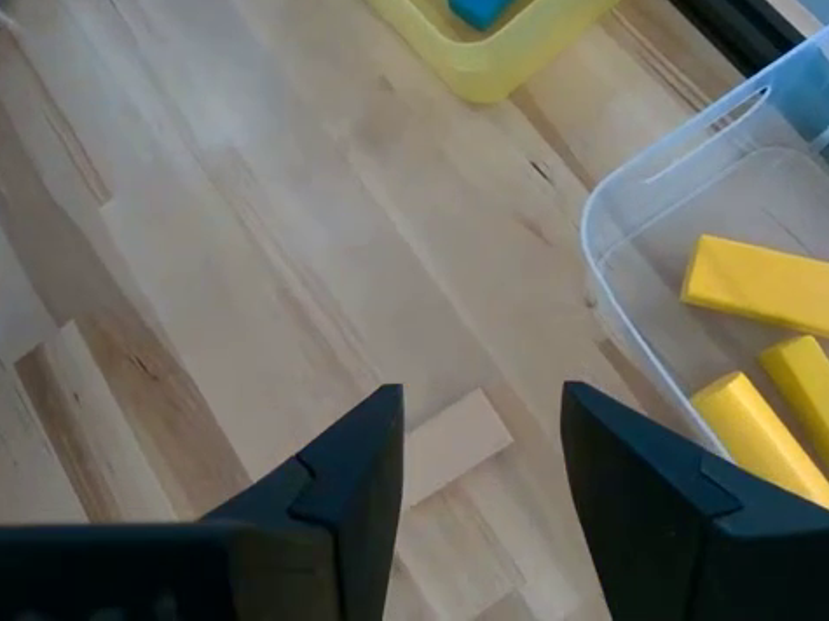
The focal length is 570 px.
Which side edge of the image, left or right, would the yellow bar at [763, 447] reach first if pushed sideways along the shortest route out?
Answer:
right
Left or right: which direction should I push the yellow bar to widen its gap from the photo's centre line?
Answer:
right
